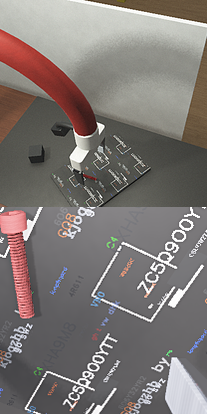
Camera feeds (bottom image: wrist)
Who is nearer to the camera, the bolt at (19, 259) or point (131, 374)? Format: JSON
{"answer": "bolt at (19, 259)"}

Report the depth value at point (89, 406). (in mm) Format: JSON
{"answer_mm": 221}

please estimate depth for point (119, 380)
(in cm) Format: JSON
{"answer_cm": 21.5}

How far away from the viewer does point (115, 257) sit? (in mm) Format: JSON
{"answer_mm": 179}

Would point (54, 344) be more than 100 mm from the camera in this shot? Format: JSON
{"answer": true}

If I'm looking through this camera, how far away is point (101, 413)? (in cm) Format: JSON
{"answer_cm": 22.5}

